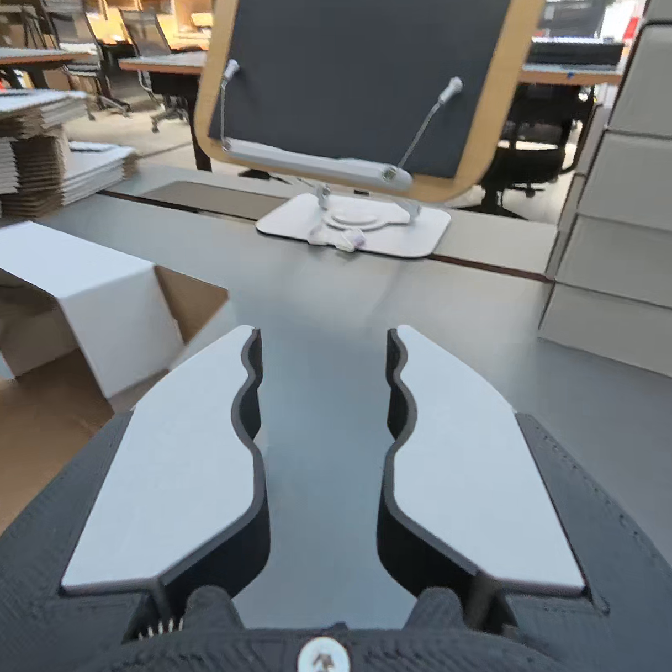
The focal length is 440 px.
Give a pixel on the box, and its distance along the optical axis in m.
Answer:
[80, 285], 0.201 m

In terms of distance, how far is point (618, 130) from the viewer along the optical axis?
28.1cm

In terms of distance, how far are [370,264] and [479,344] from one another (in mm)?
169

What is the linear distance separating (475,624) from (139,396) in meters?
0.194

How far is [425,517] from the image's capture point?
70 mm

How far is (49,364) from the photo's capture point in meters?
0.335

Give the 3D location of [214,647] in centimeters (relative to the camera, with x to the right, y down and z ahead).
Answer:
(-1.4, 3.6, 4.9)

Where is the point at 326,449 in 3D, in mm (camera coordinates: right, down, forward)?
(-6, 72, 273)

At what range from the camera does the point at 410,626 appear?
0.185ft

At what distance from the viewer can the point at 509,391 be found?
322 millimetres

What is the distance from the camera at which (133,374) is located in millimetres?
214

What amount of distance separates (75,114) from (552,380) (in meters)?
0.722

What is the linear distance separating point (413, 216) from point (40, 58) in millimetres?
3153

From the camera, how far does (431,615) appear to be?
0.185ft

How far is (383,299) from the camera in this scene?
0.431 meters

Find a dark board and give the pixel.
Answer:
(372, 16)
